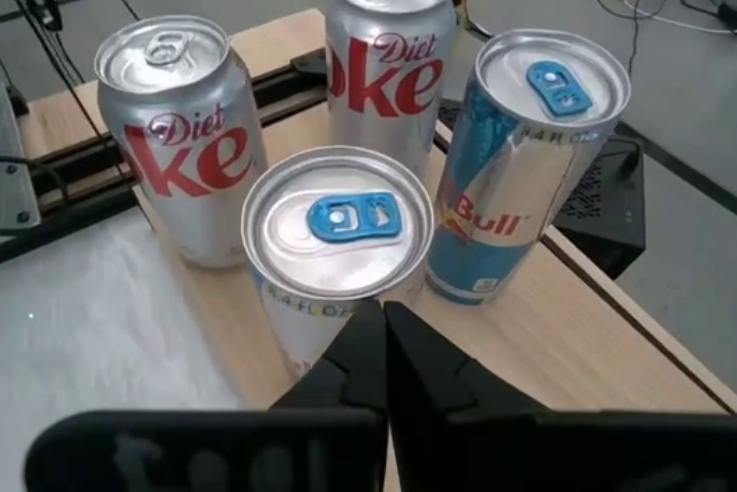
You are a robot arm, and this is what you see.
If the photo were cut along a vertical line running between the silver can at 335,241 and the Red Bull can at 523,163, which piece would hold the silver can at 335,241, the left or right one?
left

Which direction, right or left, is a sideways-moving arm going if it passes over the silver can at 335,241 before the Red Bull can at 523,163?
right

